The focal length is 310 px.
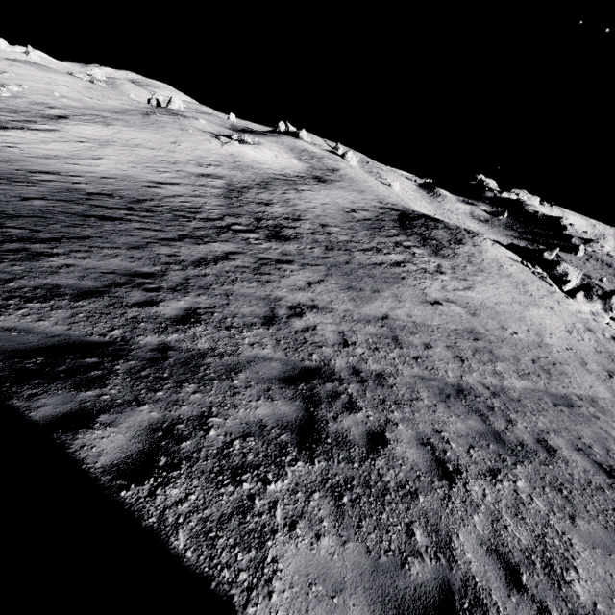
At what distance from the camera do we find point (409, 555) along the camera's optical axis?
3.20 m

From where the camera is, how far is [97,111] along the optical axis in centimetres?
3328

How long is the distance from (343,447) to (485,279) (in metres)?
20.3

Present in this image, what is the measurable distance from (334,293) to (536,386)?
7258mm

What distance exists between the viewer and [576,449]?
6.57 m

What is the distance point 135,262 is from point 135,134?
96.3 ft

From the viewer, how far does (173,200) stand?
18.9 metres

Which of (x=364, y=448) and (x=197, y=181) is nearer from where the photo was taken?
(x=364, y=448)

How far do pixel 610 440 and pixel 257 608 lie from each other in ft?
30.6

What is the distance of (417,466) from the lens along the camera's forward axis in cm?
457

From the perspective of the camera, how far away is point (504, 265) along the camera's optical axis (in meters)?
24.8

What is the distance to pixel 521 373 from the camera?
1027 centimetres

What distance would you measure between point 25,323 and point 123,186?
1667 centimetres

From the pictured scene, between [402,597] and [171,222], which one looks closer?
[402,597]

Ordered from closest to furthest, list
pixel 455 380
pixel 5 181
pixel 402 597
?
pixel 402 597 < pixel 455 380 < pixel 5 181

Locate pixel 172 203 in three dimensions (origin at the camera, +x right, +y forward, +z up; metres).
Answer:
(-8.05, 18.33, 6.21)

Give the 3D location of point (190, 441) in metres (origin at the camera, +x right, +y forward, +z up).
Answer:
(-1.41, 3.72, -1.62)

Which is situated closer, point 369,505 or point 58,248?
point 369,505

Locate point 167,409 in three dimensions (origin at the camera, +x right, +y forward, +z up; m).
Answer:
(-1.87, 4.11, -1.37)

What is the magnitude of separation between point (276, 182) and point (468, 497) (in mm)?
33062

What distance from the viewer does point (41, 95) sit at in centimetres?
3111

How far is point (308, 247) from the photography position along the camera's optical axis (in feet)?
58.2

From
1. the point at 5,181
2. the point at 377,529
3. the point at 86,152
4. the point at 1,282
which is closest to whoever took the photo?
the point at 377,529
